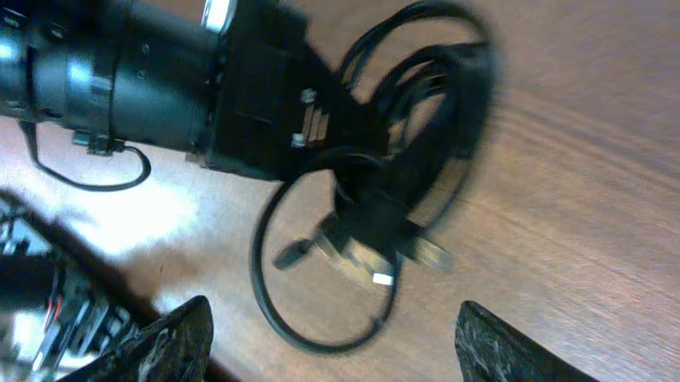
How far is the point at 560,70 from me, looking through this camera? 289 mm
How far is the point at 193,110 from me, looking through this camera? 128 mm
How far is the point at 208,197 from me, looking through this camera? 375 mm
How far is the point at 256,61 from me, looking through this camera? 123 mm
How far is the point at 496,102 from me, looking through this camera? 300 mm
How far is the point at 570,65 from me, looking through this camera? 288 mm
